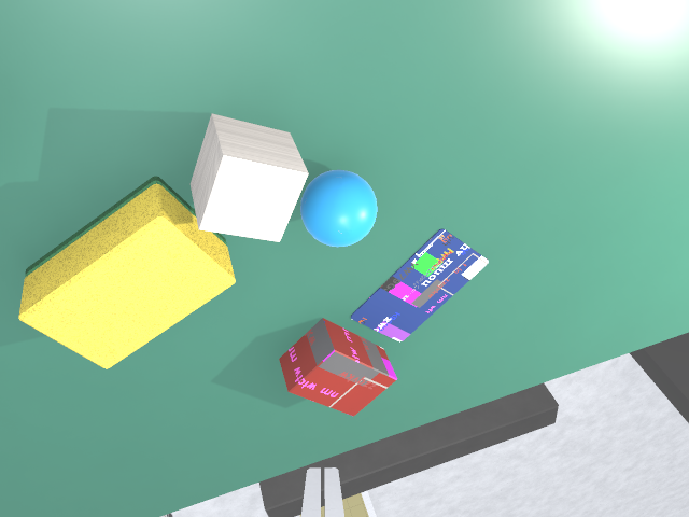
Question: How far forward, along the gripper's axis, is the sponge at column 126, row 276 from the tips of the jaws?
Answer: ~129 mm

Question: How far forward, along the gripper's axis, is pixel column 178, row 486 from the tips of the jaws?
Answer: ~230 mm

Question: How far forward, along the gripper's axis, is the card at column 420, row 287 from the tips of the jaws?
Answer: ~227 mm

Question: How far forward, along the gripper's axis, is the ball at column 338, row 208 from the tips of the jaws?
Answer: ~150 mm

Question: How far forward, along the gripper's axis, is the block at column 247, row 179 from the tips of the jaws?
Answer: ~128 mm

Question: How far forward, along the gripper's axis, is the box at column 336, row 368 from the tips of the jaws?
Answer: ~192 mm

